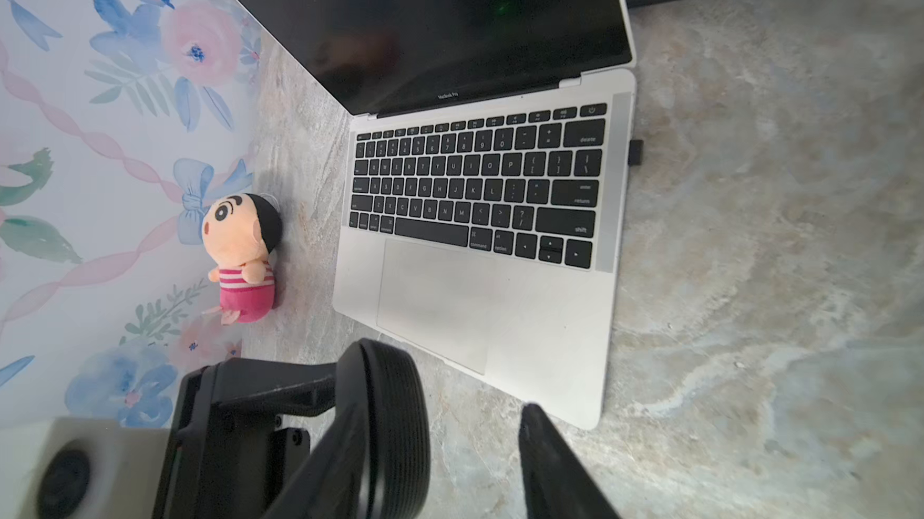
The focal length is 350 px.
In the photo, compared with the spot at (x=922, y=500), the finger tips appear higher.
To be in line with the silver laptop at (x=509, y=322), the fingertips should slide 47 mm right.
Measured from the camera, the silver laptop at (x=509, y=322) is 272 mm away.
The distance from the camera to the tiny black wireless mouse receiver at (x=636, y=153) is 225 mm.
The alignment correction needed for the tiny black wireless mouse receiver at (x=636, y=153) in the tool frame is 120 mm right and 24 mm up.
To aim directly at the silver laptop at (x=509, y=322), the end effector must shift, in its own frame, down.
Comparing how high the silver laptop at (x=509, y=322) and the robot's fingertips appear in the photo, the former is higher.
